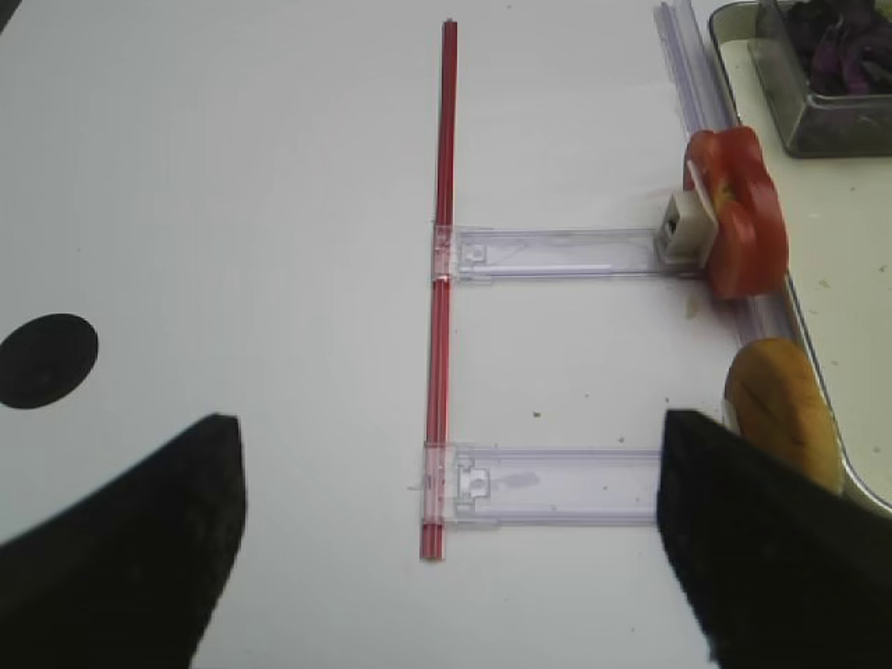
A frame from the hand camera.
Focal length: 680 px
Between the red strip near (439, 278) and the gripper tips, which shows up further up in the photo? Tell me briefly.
The red strip near (439, 278) is further up in the photo.
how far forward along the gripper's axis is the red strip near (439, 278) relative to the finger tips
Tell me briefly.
Looks like 10.8 inches.
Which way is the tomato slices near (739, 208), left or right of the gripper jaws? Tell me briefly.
Pretty sure it's right.
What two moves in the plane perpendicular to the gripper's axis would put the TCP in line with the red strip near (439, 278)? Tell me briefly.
You'd move 0.1 inches left and 2.5 inches down.
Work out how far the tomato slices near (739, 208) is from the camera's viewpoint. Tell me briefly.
Approximately 13.3 inches.
